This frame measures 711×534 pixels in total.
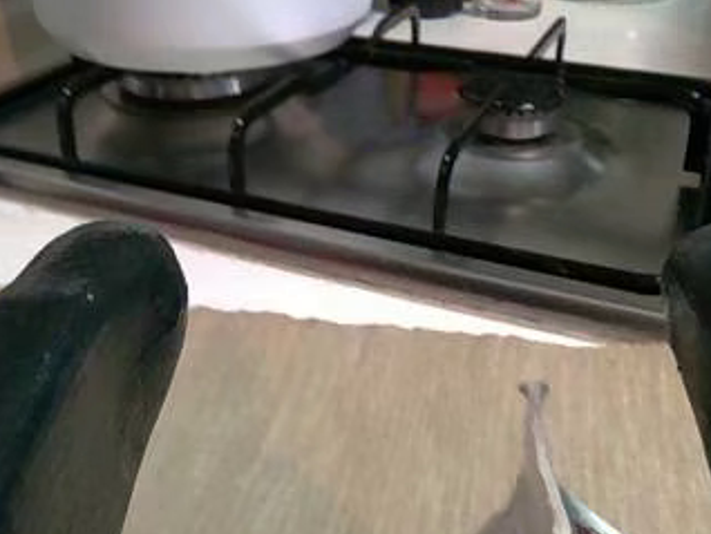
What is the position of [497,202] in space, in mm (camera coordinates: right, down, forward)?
(64, -29, 408)

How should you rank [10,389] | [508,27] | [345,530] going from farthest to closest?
[508,27] → [345,530] → [10,389]

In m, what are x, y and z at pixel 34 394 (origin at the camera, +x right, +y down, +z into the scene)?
(-0.023, 0.009, 0.066)

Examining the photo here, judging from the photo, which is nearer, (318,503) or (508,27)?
(318,503)

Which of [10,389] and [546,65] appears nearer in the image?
[10,389]

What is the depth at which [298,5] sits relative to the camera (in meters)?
0.44

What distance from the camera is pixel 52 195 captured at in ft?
1.41

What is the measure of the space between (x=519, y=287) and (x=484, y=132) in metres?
0.13

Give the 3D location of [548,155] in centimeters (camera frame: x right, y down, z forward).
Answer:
(9.6, -5.5, 44.8)

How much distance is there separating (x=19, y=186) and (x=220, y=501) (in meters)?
0.24

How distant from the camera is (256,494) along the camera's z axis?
0.26 metres

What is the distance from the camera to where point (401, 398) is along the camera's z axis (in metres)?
0.30

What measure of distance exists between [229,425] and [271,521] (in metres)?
0.04

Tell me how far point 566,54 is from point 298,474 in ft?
1.49

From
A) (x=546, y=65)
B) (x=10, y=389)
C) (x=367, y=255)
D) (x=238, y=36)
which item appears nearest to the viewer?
(x=10, y=389)

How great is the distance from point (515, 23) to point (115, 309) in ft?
2.20

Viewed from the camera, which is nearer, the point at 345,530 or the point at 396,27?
the point at 345,530

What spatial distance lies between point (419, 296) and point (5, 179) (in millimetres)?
214

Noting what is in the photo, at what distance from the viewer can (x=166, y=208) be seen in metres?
0.40

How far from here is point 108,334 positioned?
0.256 feet

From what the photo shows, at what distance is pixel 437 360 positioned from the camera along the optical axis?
319mm

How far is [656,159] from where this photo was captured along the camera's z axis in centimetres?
45.0

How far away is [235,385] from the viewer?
0.31 meters
